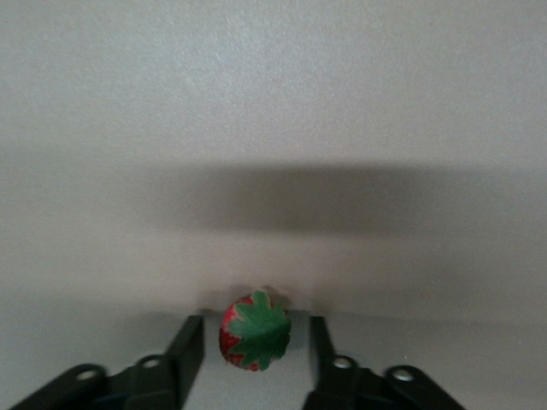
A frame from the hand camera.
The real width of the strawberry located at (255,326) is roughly 3.0 cm.
